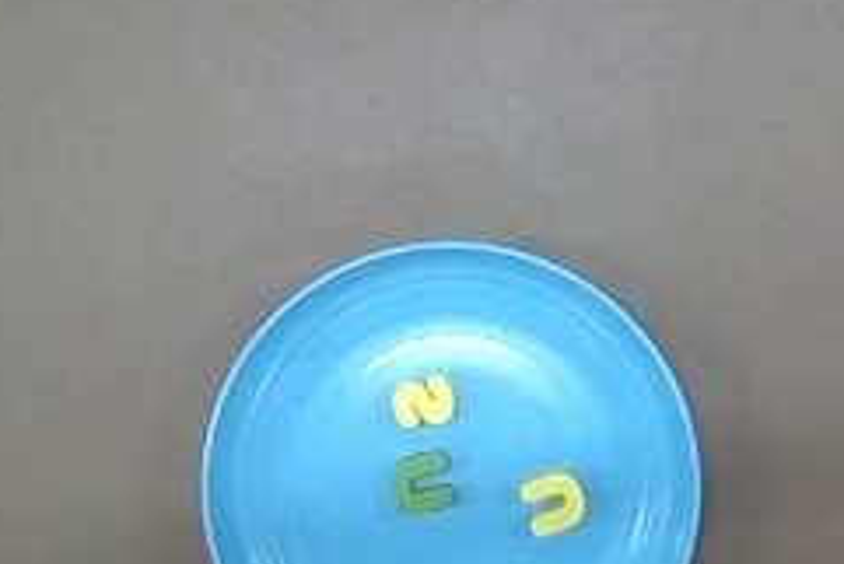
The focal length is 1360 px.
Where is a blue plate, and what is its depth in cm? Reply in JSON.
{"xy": [450, 450], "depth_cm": 55.9}
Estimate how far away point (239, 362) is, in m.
0.53
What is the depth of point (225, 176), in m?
0.56
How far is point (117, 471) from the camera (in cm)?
56.6
